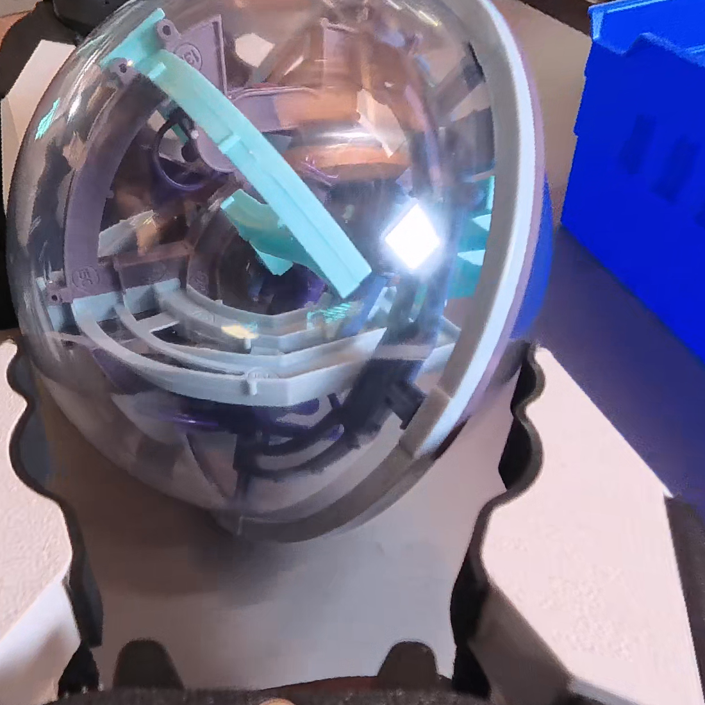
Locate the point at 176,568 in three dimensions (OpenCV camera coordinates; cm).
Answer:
(-6.6, 8.0, 17.8)

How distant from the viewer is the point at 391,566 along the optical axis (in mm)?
182

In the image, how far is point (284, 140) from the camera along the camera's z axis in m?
0.12

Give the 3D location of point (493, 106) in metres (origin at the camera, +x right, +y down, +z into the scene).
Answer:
(0.026, -0.048, 0.109)

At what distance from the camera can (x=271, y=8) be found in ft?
0.40

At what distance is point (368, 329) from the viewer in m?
0.11

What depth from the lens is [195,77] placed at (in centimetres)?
11.1

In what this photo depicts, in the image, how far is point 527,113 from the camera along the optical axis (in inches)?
4.19

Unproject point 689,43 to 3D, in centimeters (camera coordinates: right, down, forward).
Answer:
(14.8, -13.9, 26.5)

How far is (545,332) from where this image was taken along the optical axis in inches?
10.09

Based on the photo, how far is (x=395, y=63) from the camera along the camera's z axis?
4.63 inches

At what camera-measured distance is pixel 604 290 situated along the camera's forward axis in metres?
0.27
